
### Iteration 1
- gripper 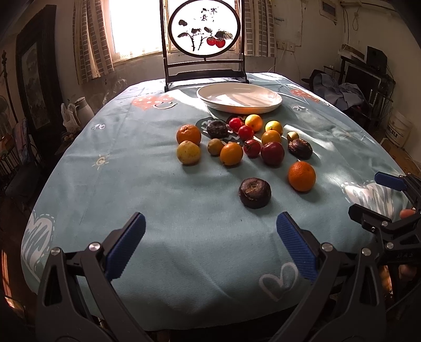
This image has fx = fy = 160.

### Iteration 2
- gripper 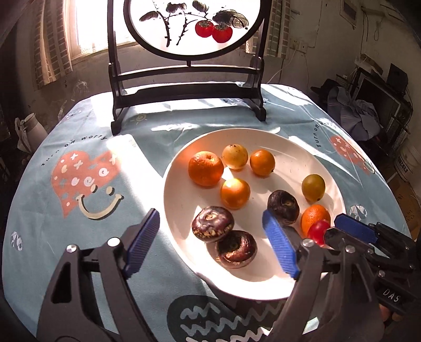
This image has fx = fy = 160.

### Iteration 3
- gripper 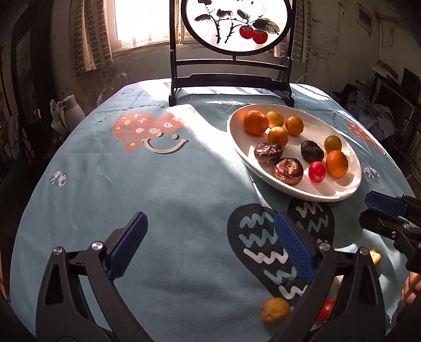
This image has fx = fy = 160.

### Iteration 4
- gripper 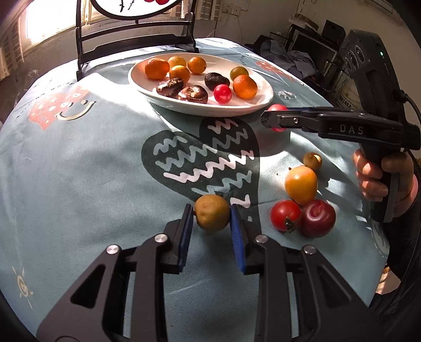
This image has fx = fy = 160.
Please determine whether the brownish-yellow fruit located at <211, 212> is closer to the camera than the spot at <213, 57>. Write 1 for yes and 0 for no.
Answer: 1
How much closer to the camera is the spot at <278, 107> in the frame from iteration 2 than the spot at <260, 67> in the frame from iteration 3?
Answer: 49.7 cm
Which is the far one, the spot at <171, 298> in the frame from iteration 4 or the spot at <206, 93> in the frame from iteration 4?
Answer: The spot at <206, 93> in the frame from iteration 4
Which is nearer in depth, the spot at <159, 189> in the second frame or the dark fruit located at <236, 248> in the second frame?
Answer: The dark fruit located at <236, 248> in the second frame
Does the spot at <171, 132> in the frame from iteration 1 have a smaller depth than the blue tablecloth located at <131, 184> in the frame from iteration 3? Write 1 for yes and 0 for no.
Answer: 0
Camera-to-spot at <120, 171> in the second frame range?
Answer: 22.9 cm
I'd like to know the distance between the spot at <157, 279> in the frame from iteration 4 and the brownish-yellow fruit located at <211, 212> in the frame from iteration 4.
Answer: 6.6 cm
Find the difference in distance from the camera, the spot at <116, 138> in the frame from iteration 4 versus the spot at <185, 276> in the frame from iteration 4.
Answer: 6.4 cm
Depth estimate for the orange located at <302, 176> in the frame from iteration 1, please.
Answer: 19.6 cm
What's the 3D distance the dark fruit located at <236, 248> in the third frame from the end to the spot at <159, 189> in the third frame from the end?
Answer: 13.0 cm
